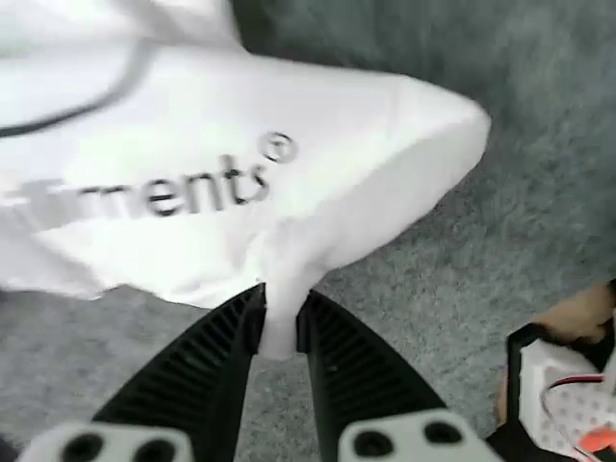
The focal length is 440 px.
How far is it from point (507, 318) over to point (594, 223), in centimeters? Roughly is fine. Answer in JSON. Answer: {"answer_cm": 6}
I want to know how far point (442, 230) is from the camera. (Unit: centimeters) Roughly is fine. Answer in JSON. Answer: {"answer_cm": 20}
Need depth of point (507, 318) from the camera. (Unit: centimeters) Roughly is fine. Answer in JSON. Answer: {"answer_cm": 22}
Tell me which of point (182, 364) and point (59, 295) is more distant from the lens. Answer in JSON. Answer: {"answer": "point (59, 295)"}
